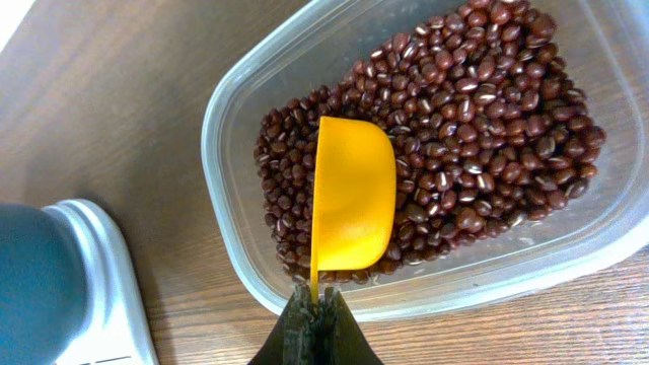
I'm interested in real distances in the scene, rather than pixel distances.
The distance separating the point at [234, 321] and the point at [471, 71] is roughly 23.3cm.
The depth of the point at [582, 217] is 10.0cm.
Of the point at [432, 41] and the point at [224, 152], nearest the camera position is the point at [432, 41].
The point at [379, 322] appears at a camera distance of 19.7cm.
The estimated depth of the point at [471, 71] from the camera is 12.8cm.
Comparing how far the point at [469, 26] and the point at [234, 321] are from the camera, the farther is the point at [234, 321].
